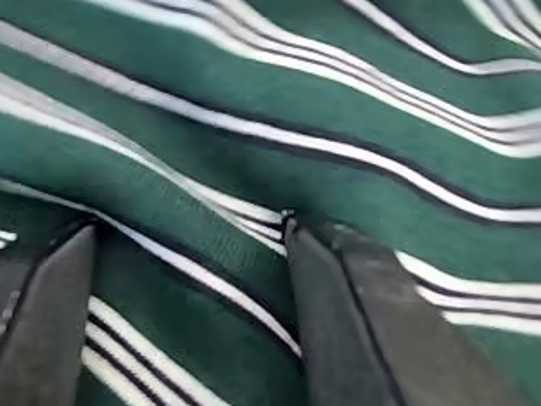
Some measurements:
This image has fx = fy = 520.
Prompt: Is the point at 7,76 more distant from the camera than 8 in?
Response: nope

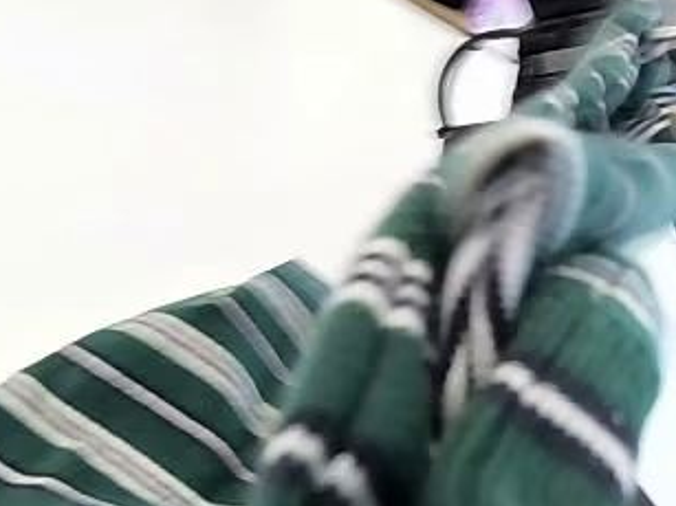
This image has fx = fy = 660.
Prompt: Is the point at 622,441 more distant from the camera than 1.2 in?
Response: yep

